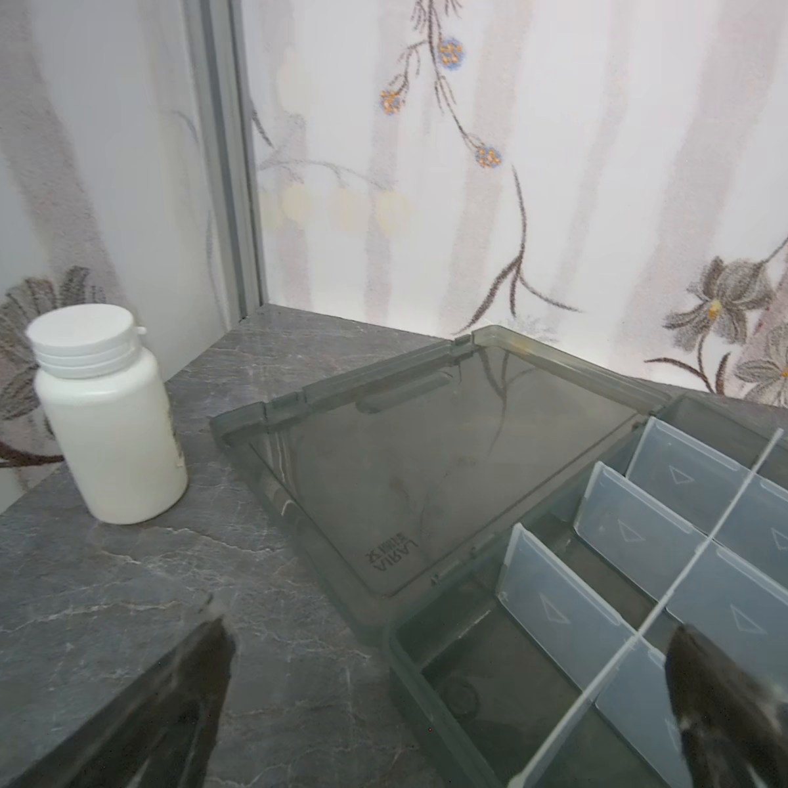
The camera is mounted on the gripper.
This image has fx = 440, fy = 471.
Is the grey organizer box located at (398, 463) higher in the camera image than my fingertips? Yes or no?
Yes.

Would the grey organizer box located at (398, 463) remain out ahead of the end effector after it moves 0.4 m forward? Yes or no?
No

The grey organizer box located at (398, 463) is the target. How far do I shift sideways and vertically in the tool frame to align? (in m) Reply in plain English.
Shift 0.029 m to the left and 0.092 m down.

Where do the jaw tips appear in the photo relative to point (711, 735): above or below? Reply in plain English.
In the photo, the jaw tips are above point (711, 735).

